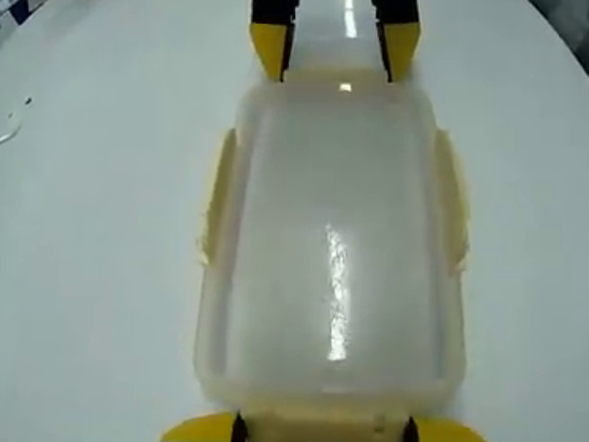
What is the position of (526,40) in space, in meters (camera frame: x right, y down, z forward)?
(0.203, -0.176, 0.218)

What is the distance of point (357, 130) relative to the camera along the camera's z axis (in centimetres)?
17.6

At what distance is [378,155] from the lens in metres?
0.166

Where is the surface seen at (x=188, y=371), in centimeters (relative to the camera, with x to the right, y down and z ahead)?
(-4.8, 6.4, 13.1)

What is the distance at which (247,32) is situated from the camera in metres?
0.247

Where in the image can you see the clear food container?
(332, 258)

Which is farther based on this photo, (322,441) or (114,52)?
(114,52)

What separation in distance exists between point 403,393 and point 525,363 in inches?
2.30

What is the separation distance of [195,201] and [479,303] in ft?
0.483

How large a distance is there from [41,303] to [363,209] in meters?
0.197

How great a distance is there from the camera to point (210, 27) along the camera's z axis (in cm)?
26.3

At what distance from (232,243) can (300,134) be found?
0.070m

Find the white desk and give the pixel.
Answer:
(30, 283)

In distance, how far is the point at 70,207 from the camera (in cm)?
18.8

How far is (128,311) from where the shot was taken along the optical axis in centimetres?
14.8

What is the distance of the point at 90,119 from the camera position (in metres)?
0.230

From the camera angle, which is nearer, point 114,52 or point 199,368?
point 199,368

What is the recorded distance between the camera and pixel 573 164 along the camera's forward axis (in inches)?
6.03

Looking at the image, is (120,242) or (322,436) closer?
(322,436)
